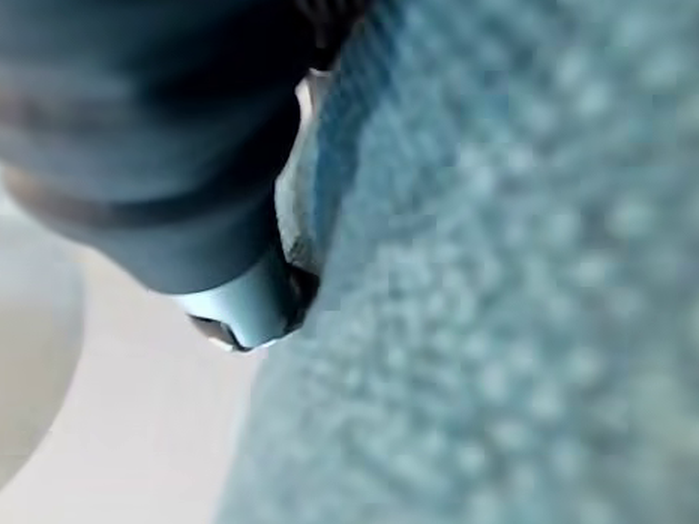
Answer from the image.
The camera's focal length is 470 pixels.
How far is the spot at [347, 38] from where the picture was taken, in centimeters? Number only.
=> 7.5
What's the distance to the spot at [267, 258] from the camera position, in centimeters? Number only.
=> 7.8
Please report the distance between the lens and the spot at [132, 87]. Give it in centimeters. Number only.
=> 4.8
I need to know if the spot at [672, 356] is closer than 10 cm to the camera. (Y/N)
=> Y
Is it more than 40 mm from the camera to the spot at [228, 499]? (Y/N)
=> Y
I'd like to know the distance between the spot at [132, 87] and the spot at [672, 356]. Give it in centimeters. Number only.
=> 6.0
